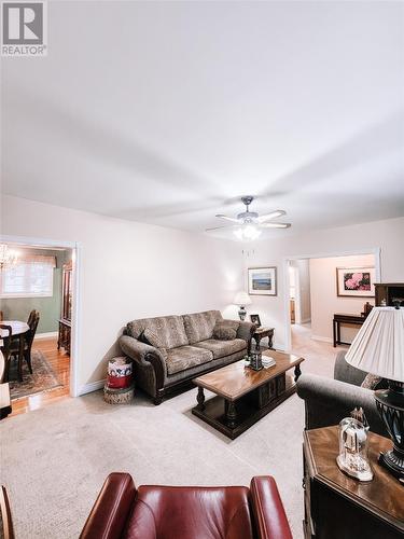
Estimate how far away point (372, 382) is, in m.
1.78
